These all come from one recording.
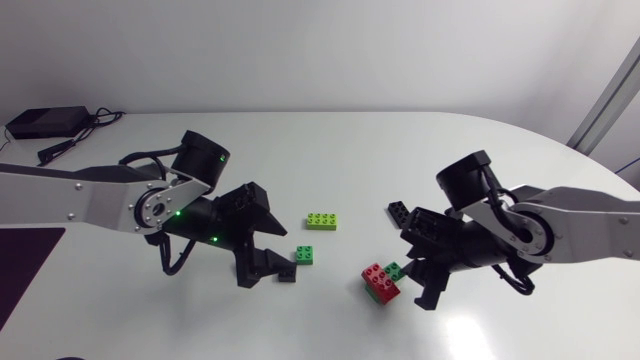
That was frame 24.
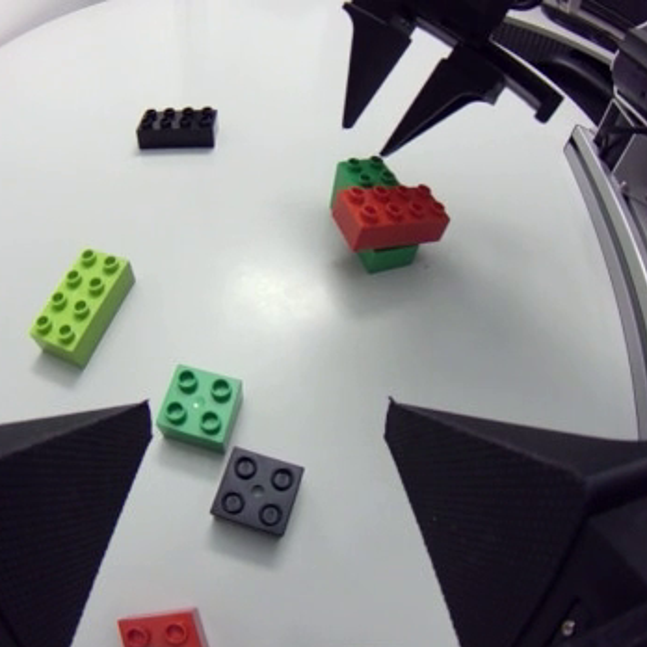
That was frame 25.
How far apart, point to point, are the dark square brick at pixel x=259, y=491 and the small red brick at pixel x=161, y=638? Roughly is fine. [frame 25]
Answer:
76 millimeters
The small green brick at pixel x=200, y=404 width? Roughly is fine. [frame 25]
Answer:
33 millimeters
